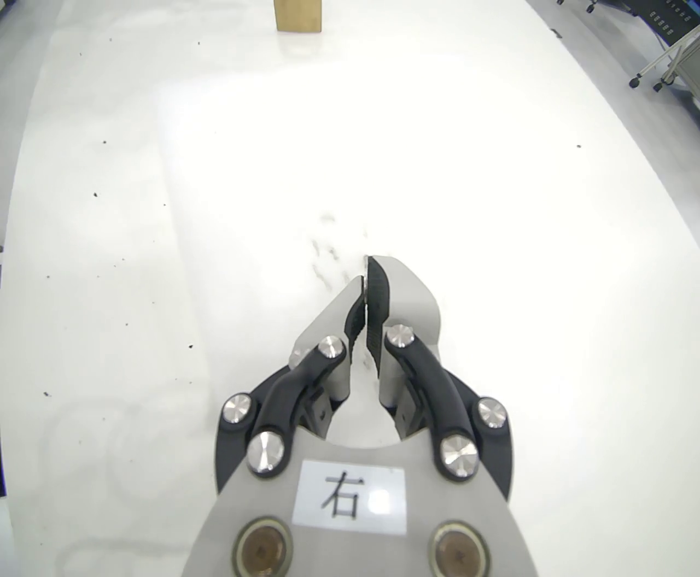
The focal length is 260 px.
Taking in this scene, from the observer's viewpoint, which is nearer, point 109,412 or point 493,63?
point 109,412

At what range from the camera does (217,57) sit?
0.23 meters

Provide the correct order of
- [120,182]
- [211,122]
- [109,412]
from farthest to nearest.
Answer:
[211,122]
[120,182]
[109,412]

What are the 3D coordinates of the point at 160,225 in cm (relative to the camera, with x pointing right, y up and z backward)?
(-13.3, 3.3, -17.3)

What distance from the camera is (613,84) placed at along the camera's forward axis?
5.483 feet

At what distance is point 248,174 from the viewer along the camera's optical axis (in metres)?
0.19

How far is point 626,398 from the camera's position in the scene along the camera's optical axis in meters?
0.17

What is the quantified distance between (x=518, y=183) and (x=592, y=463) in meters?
0.21

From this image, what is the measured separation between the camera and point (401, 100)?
236 mm

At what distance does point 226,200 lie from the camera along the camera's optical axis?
18.4cm

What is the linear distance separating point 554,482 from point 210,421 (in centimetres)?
20.4

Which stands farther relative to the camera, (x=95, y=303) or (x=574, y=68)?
(x=574, y=68)

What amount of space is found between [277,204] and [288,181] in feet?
0.07

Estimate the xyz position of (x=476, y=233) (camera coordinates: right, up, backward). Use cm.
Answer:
(9.1, 3.0, -19.7)

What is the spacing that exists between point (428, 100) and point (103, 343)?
0.31 metres

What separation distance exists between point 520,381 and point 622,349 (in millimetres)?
91

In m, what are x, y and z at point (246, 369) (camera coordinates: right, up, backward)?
(-0.062, -0.055, -0.149)

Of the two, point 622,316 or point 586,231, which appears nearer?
point 622,316

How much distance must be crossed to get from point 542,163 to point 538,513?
0.26 m

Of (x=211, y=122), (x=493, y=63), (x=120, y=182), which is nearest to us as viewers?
(x=120, y=182)

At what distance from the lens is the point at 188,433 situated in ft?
0.45

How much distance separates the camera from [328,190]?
195mm

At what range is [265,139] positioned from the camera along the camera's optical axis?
0.20 meters
